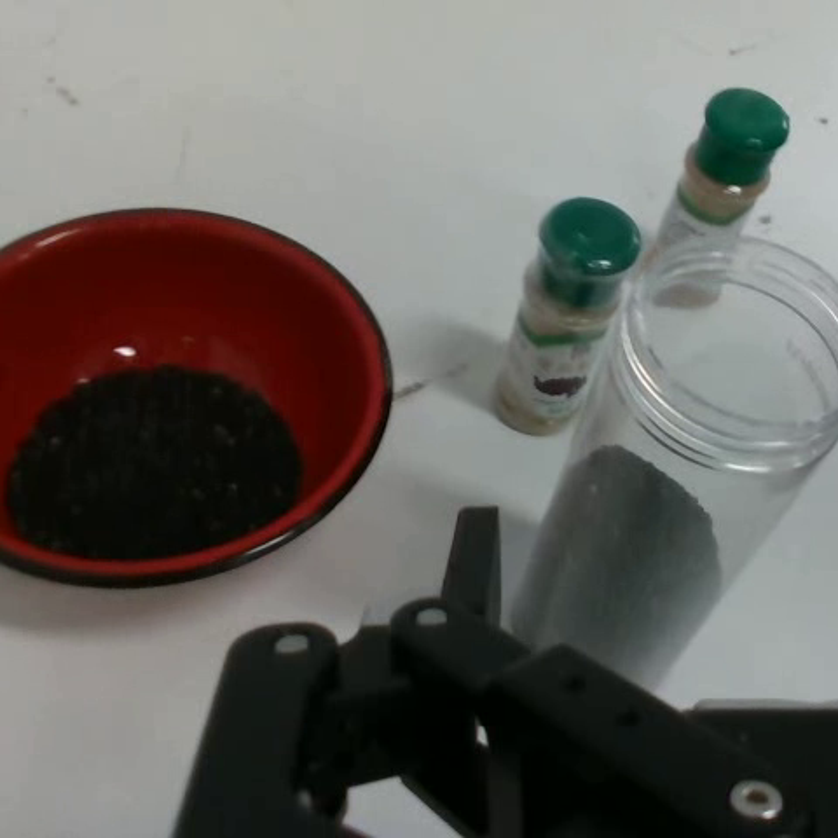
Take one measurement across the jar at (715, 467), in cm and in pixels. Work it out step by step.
Physical size ≈ 6.0 cm
Edges: (582, 418), (793, 496)
Size in the image = √((793 − 582)² + (496 − 418)²) = 225 px
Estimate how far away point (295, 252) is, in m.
0.398
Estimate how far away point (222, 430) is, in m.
0.403
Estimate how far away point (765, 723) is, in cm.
11.5
